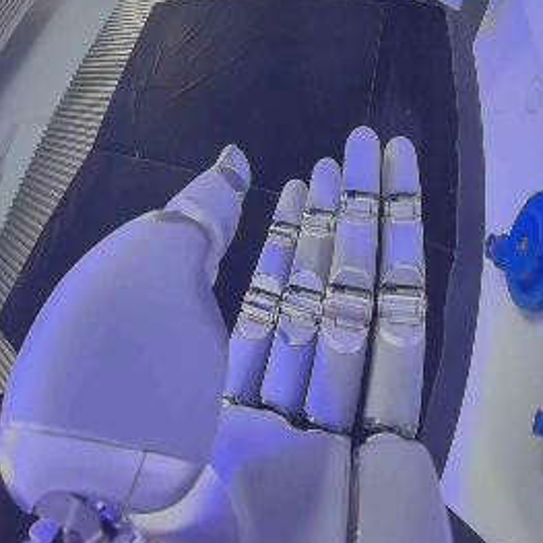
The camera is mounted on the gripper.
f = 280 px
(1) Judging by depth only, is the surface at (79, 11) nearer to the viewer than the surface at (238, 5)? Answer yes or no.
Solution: no
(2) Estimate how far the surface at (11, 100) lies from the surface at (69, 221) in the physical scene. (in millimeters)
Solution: 1077 mm
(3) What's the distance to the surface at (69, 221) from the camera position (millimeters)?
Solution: 902 mm
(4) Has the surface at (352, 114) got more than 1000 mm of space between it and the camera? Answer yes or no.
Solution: no
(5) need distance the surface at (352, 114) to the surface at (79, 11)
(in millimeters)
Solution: 1920 mm
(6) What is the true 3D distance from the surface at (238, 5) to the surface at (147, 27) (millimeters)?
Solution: 504 mm
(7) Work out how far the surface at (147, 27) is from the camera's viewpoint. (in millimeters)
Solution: 1115 mm
